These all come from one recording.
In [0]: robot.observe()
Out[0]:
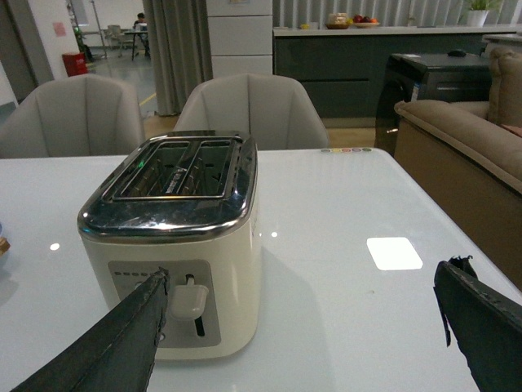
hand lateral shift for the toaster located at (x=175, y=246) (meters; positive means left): 0.08
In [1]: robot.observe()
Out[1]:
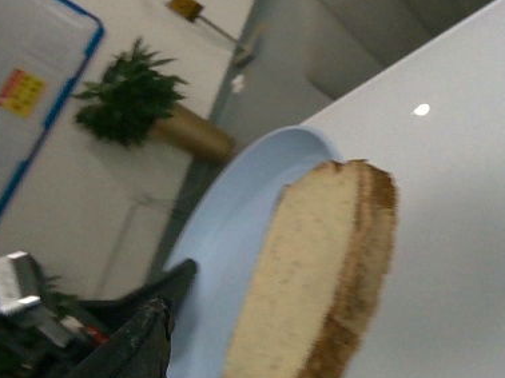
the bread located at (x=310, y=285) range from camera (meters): 0.19
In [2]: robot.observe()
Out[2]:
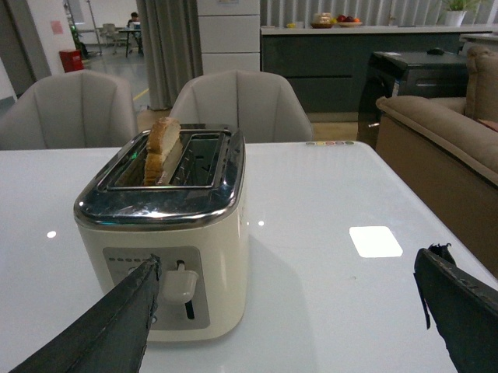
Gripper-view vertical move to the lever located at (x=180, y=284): down
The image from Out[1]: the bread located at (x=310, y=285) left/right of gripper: left
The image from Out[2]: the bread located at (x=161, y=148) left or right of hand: left
